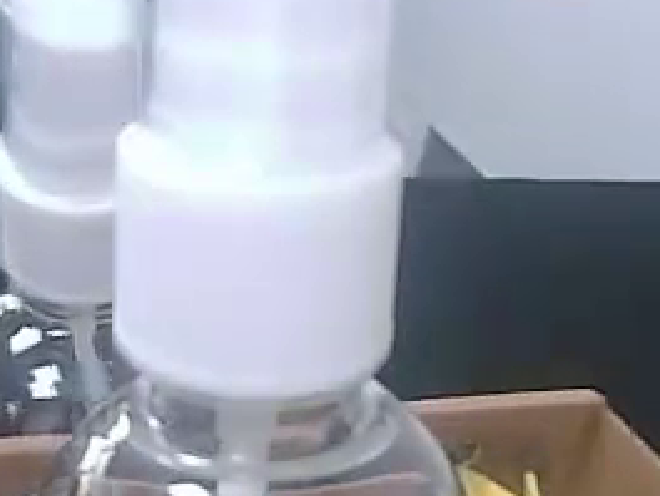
<question>From where the camera stands, is the spot at pixel (511, 185) or the spot at pixel (98, 48) closer?</question>
<answer>The spot at pixel (98, 48)</answer>
<question>How much greater is the camera distance to the spot at pixel (516, 447) than to the spot at pixel (173, 442), in millimeters? No need to be exact. Say it as you would aloud.</question>
<answer>One hundred fifty-four millimetres</answer>
<question>What distance separates the spot at pixel (437, 26) from the camera, in millimeters? No need to be exact. Say it as you would aloud.</question>
<answer>One thousand three hundred ninety-five millimetres</answer>
<question>What's the as-the-crow-flies distance from the spot at pixel (173, 442) to the spot at pixel (516, 447), in millimeters? No need to be exact. Say it as you would aloud.</question>
<answer>One hundred sixty-five millimetres</answer>
